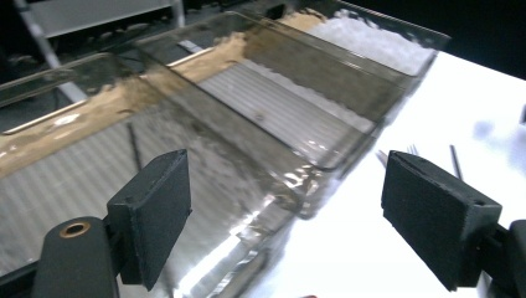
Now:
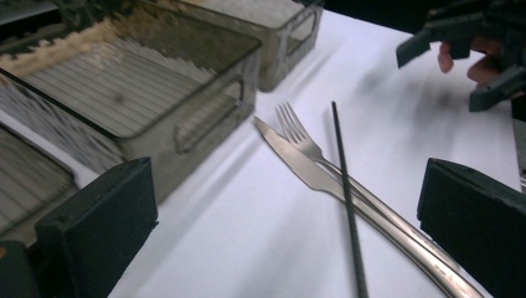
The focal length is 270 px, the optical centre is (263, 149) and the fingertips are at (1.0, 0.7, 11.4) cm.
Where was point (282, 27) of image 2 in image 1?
[418, 74]
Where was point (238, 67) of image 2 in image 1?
[389, 113]
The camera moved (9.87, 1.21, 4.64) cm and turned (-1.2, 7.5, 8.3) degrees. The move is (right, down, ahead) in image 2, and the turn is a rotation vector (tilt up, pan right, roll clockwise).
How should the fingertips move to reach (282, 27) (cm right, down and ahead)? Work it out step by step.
Same point in image 1: (418, 74)
Lens distortion: small
With the camera's turn undone = (418, 74) rotated by (1.2, -7.5, -8.3) degrees = (363, 55)
Parallax in x = 363 - 282 = 81 px
Pixels from centre = 363 - 263 = 100 px
Depth = (focal length × move right - pixels from centre × move ahead) / parallax = (270 × 9.87 - 100 × 4.64) / 81 = (2664.9 - 464) / 81 = 2200.9 / 81 = 27.2 cm
Right of the camera = (x - centre x) × depth / focal length = (282 - 263) × 27.2 / 270 = 1.9 cm
Down from the camera = (y - centre y) × depth / focal length = (27 - 149) × 27.2 / 270 = -12.3 cm
Offset = (right, down, depth) - fingertips = (1.9, -12.3, 27.2) - (1.0, 0.7, 11.4) = (0.9, -13.0, 15.8) cm
Between the fingers? no
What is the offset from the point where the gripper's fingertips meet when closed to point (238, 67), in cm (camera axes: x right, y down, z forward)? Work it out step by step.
Same point in image 1: (389, 113)
Lens distortion: small
With the camera's turn undone = (389, 113) rotated by (1.2, -7.5, -8.3) degrees = (342, 95)
Parallax in x = 342 - 238 = 104 px
Pixels from centre = 342 - 263 = 79 px
Depth = (focal length × move right - pixels from centre × move ahead) / parallax = (270 × 9.87 - 79 × 4.64) / 104 = (2664.9 - 366.56) / 104 = 2298.34 / 104 = 22.1 cm
Right of the camera = (x - centre x) × depth / focal length = (238 - 263) × 22.1 / 270 = -2.0 cm
Down from the camera = (y - centre y) × depth / focal length = (67 - 149) × 22.1 / 270 = -6.7 cm
Offset = (right, down, depth) - fingertips = (-2.0, -6.7, 22.1) - (1.0, 0.7, 11.4) = (-3.0, -7.4, 10.7) cm
Between the fingers? no
